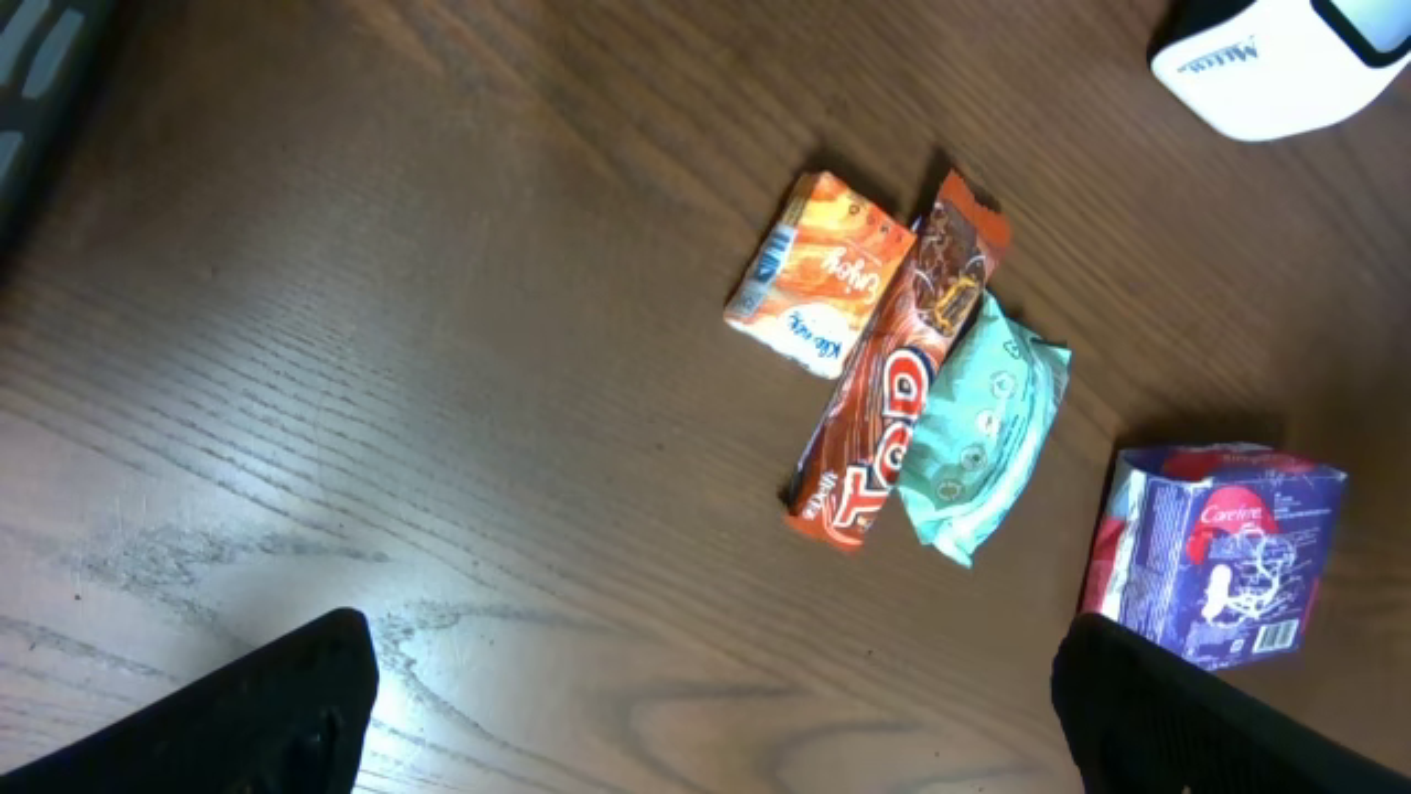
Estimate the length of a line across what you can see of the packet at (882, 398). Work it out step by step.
Real size ~ 16.8 cm
Opposite edges: (816, 536), (977, 205)
Size in pixels = sqrt((977 - 816)**2 + (536 - 205)**2) = 368 px
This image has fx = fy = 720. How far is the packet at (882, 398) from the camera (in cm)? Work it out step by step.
Distance = focal length * real size / size in pixels = 720 * 16.8 / 368 = 32.9 cm
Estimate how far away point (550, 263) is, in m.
0.291
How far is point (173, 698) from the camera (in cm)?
7.0
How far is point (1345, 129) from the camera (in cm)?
40.1
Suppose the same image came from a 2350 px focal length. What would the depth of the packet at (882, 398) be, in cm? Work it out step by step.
Distance = focal length * real size / size in pixels = 2350 * 16.8 / 368 = 107.3 cm
